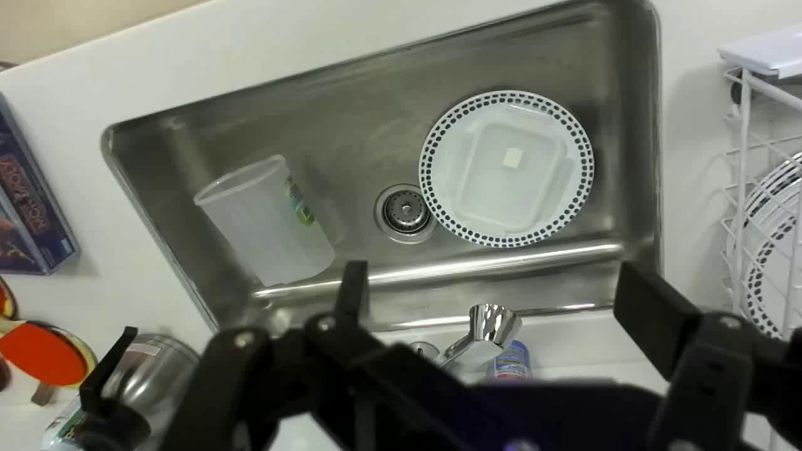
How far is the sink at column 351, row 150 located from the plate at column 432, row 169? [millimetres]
I'd say 139 millimetres.
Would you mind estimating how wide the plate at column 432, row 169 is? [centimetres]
Somewhere near 26.8 centimetres.
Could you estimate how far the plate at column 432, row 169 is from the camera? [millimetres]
The plate at column 432, row 169 sits about 750 millimetres away.
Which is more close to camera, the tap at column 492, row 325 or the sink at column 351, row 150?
It's the tap.
